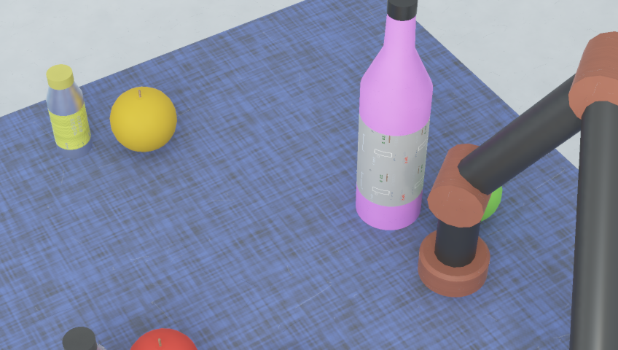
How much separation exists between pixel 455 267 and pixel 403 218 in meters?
0.102

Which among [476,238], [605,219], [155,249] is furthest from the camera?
[155,249]

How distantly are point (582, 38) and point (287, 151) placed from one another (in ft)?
4.894

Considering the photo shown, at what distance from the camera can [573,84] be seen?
3.225 ft

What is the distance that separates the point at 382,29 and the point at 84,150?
44.1 centimetres

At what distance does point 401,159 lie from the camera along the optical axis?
1224mm

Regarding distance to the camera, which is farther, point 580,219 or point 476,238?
point 476,238

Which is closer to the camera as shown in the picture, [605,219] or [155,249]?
[605,219]

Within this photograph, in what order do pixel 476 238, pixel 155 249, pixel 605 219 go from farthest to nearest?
1. pixel 155 249
2. pixel 476 238
3. pixel 605 219

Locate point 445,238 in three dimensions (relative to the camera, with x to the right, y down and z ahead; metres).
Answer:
(0.143, 0.067, 1.199)

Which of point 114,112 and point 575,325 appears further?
point 114,112

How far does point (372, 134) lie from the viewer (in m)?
1.209

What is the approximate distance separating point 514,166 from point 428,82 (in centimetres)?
14.8

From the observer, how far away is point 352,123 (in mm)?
1429

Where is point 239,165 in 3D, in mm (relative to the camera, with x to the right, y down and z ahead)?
(-84, -11, 1378)

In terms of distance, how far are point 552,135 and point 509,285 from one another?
0.259m

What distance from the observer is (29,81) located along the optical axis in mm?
2596

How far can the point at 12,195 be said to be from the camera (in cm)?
134.6

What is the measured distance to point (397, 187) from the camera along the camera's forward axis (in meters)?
1.256

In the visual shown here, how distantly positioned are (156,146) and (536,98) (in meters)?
1.378

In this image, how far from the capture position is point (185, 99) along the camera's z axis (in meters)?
1.460

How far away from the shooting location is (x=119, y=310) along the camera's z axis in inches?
48.40

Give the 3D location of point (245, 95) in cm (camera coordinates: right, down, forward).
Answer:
(-8.2, -10.1, 146.5)
